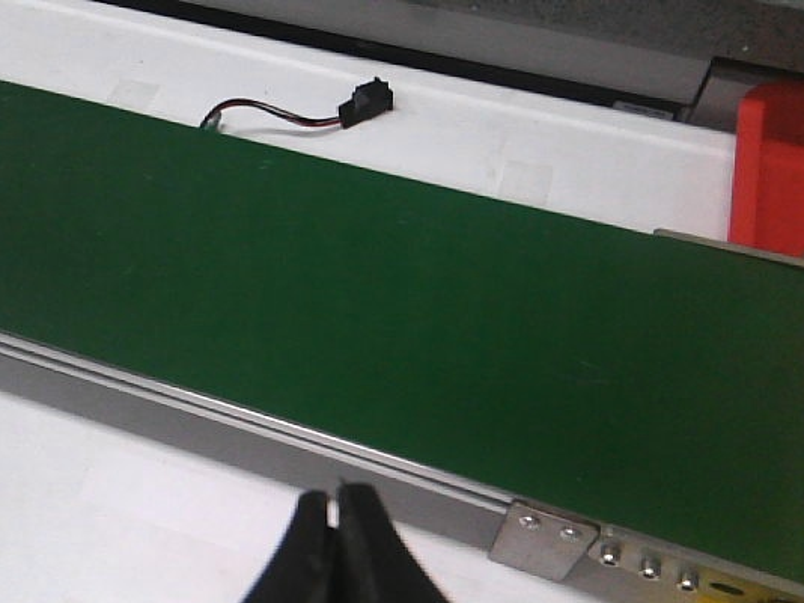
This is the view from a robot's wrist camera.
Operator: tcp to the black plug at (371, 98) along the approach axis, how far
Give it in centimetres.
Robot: 43.0
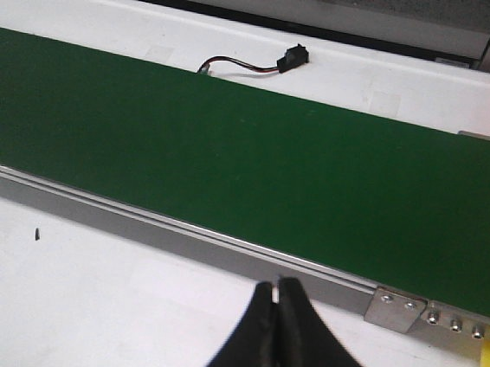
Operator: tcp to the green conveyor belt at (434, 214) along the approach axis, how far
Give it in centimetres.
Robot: 19.4
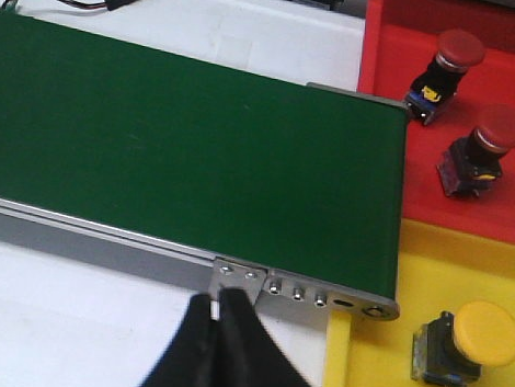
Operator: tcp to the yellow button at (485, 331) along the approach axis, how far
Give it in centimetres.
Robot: 16.1
